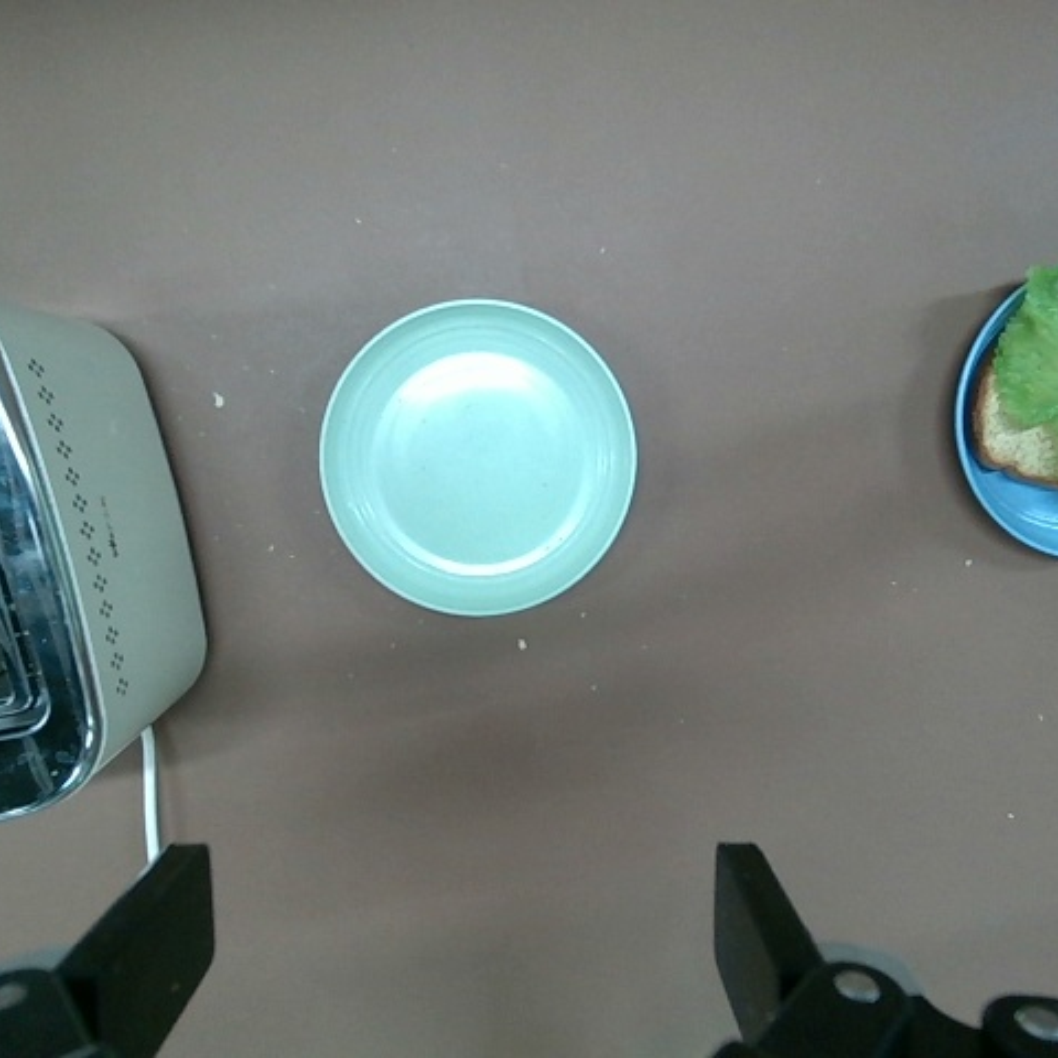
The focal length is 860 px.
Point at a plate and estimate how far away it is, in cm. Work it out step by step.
Pixel: (477, 461)
Opposite edges: (478, 300), (478, 616)
Size in pixels = 616 - 300 = 316 px
Actual size ≈ 20.0 cm
Distance from the camera = focal length · actual size / size in pixels = 860 · 20.0 / 316 = 54.4 cm
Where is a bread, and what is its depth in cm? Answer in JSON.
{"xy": [1026, 452], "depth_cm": 55.1}
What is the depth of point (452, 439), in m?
0.55
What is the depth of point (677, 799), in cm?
59.9
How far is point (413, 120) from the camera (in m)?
0.53
